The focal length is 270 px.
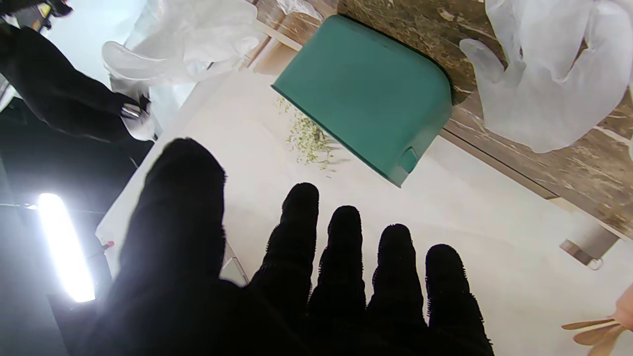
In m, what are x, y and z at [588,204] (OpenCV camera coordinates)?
(0.384, 0.032, 0.380)

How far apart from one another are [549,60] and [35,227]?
306.2 centimetres

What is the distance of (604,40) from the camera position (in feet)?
0.498

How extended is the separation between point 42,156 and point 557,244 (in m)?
3.560

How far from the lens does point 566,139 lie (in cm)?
22.5

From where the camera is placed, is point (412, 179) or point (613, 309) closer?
point (613, 309)

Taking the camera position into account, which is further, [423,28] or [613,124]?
[423,28]

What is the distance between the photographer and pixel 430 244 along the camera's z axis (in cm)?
58.8

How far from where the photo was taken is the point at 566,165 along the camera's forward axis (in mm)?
328

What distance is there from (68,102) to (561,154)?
0.549 metres

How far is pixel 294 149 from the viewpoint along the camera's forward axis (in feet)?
2.725

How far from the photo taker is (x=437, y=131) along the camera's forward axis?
1.318ft

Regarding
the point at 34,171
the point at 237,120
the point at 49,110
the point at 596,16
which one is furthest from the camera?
the point at 34,171

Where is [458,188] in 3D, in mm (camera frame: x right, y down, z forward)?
(299, 12, 584)

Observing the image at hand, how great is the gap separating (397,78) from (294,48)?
687mm

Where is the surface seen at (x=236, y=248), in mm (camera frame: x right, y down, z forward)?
(-273, 216, 878)

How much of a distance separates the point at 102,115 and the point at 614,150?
0.515m

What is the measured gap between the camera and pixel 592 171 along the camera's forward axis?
29.8cm

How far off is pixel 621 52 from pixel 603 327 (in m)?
0.496

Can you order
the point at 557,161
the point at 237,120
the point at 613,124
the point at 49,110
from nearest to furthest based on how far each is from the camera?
the point at 613,124 → the point at 49,110 → the point at 557,161 → the point at 237,120

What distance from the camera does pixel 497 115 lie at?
282 mm

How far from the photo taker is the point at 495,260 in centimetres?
52.0

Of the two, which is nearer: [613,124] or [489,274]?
[613,124]
